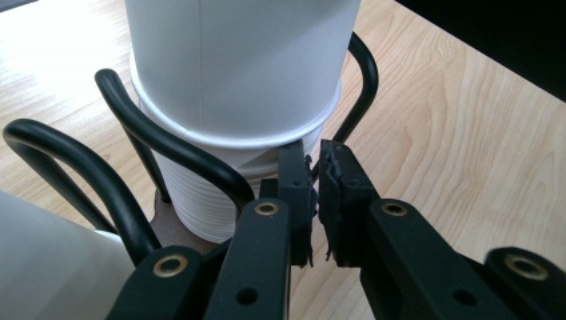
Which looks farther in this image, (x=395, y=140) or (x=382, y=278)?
(x=395, y=140)

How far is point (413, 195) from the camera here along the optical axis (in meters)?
0.240

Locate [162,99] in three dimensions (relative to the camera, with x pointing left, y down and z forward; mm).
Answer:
(33, -16, 78)

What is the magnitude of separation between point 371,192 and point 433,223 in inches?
7.29

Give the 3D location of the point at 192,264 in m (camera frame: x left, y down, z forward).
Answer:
(0.018, 0.021, 0.057)

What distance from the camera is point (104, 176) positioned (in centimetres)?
6.8

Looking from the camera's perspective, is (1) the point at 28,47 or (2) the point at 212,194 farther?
(1) the point at 28,47

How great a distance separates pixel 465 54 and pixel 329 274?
1.106ft

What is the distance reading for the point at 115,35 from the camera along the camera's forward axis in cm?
27.1

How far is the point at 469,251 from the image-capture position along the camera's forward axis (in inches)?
8.79

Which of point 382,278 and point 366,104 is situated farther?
point 366,104

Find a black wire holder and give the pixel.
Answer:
(166,142)

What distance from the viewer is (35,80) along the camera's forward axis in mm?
230

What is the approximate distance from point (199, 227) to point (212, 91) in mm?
106

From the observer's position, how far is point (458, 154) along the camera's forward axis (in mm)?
273

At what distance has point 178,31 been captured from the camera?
0.066m

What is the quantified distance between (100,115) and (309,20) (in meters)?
0.214

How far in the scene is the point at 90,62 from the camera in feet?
0.818
